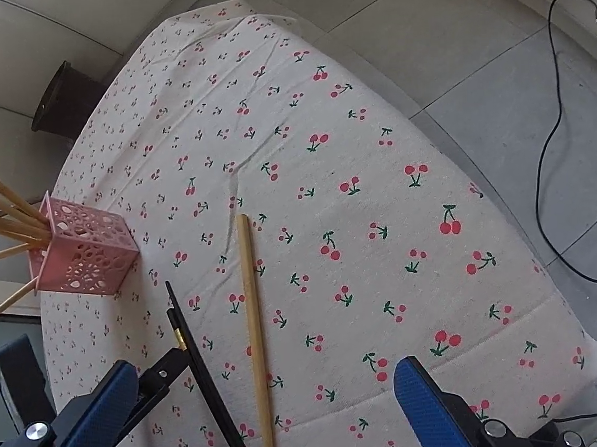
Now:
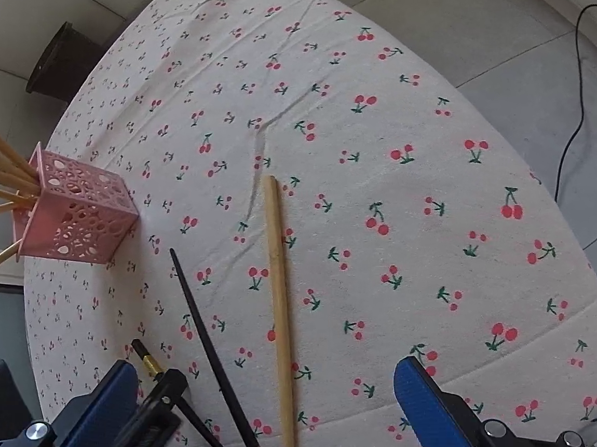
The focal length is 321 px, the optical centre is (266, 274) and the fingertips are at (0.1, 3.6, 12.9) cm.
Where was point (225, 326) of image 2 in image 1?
[212, 345]
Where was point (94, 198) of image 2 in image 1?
[98, 239]
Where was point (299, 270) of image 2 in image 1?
[268, 294]
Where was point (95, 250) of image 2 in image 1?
[103, 283]
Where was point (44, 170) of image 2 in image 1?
[53, 216]
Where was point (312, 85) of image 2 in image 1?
[275, 128]
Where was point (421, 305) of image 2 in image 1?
[370, 318]
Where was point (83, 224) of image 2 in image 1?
[91, 262]
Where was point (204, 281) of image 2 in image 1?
[195, 308]
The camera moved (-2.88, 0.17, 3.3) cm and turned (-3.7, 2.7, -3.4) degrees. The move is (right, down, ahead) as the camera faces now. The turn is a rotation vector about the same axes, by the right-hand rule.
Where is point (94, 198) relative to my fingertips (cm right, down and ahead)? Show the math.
In image 1: (98, 239)
Lens distortion: too large to triangulate
Depth by eye ≈ 23.7 cm
Right of the camera ≈ -14.5 cm
Down from the camera ≈ -6.5 cm
Offset = (right, down, depth) - fingertips = (-14.5, -6.5, 23.7) - (0.1, 3.6, 12.9) = (-14.6, -10.1, 10.8) cm
Would the fingertips close on that exact spot? no
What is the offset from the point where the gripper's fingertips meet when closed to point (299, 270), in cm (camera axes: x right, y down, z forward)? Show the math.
In image 1: (268, 294)
Lens distortion: small
With the camera's turn undone = (268, 294) rotated by (3.7, -2.7, 3.4) degrees = (252, 273)
Parallax in x = 252 - 299 = -47 px
Pixels from centre = 252 - 266 = -14 px
Depth = (focal length · move right - pixels from centre · move ahead) / parallax = (321 · (-2.88) - (-14) · 3.3) / (-47) = (-924.48 - (-46.2)) / (-47) = -878.28 / (-47) = 18.7 cm
Right of the camera = (x - centre x) · depth / focal length = (299 - 266) · 18.7 / 321 = 1.9 cm
Down from the camera = (y - centre y) · depth / focal length = (270 - 274) · 18.7 / 321 = -0.2 cm
Offset = (right, down, depth) - fingertips = (1.9, -0.2, 18.7) - (0.1, 3.6, 12.9) = (1.8, -3.8, 5.8) cm
Would the fingertips close on that exact spot? no
